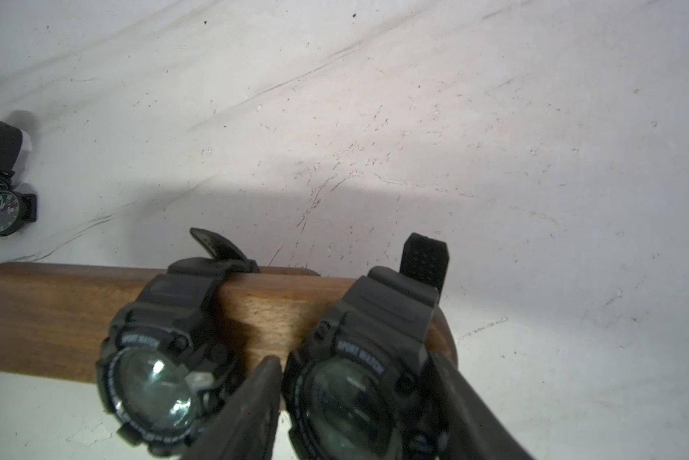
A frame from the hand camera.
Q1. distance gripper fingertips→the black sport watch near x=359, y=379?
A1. 1.6 cm

